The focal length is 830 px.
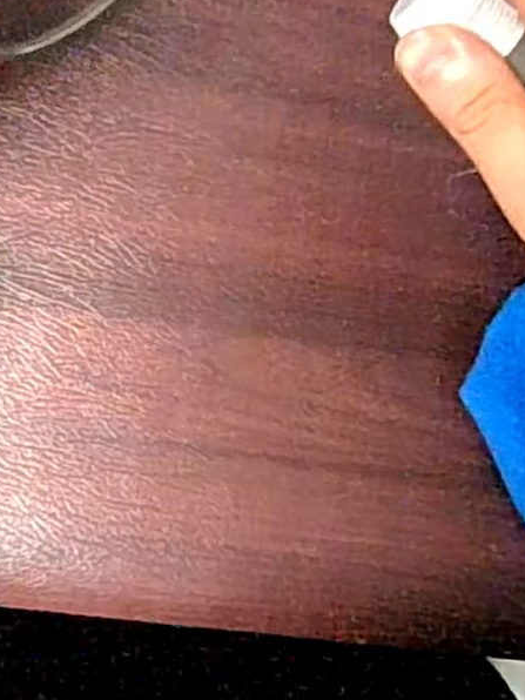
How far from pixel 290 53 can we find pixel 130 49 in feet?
0.192

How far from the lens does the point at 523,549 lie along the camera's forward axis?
12.74 inches

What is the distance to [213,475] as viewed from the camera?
0.298 m

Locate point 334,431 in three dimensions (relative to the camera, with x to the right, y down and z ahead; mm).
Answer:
(25, 29, 307)

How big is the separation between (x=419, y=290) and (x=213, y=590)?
0.426 feet

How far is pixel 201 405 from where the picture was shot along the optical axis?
29.7 centimetres

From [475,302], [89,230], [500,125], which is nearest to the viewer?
[500,125]

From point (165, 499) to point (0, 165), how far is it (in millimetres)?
130

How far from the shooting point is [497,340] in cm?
30.3

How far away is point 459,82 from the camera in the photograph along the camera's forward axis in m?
0.204

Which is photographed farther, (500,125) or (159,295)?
(159,295)

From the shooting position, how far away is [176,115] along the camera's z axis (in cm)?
29.2

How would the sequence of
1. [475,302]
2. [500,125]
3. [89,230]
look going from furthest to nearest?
[475,302], [89,230], [500,125]

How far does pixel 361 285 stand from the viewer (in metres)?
0.308

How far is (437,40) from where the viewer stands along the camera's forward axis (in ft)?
0.665

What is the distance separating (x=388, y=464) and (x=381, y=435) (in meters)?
0.011

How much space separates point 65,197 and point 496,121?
146mm

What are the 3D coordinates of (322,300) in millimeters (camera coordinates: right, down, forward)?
(21, -18, 306)

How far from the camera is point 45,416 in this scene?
0.926 feet

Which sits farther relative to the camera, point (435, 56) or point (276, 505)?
point (276, 505)

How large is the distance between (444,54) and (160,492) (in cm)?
17.0

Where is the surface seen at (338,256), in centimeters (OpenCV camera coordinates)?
(2.7, -3.4, 30.6)

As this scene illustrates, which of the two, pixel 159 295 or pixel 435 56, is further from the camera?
pixel 159 295
